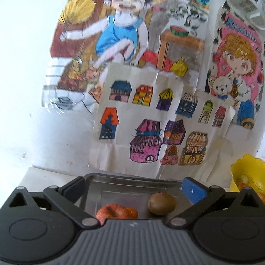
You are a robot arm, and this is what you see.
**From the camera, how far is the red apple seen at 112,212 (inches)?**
Approximately 9.0 inches.

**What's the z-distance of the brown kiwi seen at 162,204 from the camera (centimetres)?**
Approximately 28.8 centimetres.

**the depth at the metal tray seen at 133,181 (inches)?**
Approximately 15.3 inches.

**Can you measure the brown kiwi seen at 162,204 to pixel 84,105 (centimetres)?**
Approximately 28.1 centimetres.

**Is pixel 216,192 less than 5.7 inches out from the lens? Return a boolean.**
True

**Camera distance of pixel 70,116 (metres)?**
Approximately 0.342 metres.

